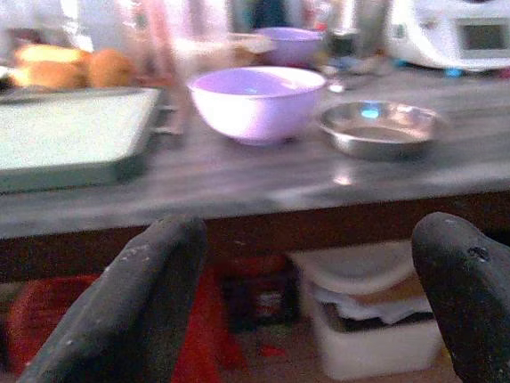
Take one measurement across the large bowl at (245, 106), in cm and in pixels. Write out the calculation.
Physical size ≈ 12.0 cm
Endpoints: (196, 109), (319, 102)
Size in pixels = sqrt((319 - 196)^2 + (109 - 102)^2) = 123 px
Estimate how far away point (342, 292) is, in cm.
79.5
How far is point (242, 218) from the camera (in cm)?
28.4
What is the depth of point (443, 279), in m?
0.083
